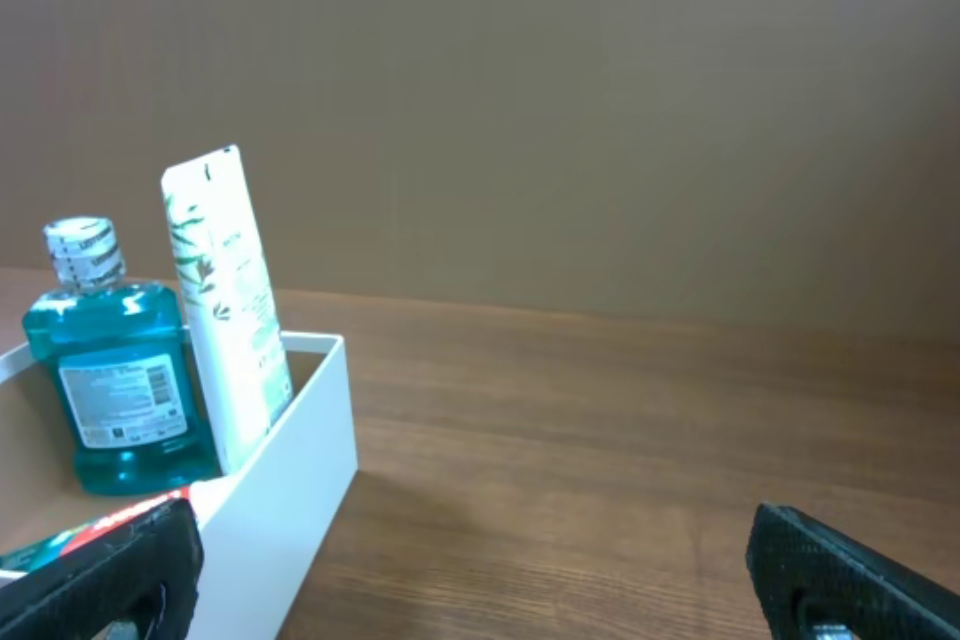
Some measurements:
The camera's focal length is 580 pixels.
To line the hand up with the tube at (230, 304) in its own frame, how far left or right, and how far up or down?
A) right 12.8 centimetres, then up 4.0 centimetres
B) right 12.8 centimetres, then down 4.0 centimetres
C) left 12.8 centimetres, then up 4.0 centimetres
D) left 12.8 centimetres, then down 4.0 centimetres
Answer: D)
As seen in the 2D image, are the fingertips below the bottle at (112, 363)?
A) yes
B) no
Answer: A)
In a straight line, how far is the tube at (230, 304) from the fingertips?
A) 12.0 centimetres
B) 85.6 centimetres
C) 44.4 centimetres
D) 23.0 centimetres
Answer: D)
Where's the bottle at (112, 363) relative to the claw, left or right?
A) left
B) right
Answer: A)
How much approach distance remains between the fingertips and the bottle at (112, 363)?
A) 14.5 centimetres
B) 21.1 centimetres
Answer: B)
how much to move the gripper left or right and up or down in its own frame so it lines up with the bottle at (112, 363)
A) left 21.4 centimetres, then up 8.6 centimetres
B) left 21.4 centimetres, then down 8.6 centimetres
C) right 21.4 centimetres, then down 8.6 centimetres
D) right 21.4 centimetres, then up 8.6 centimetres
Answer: B)
